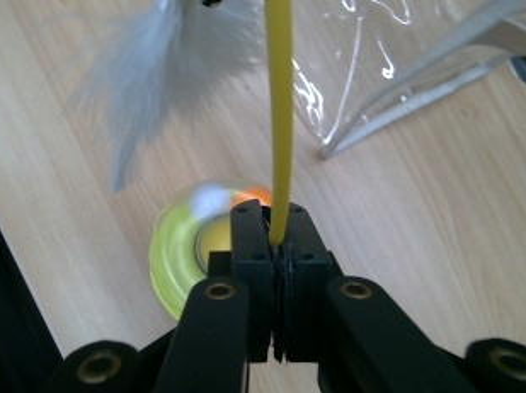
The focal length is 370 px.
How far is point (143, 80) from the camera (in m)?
0.317
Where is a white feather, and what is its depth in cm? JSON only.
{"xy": [188, 46], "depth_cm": 32.5}
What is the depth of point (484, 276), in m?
0.338
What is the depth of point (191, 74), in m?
0.323
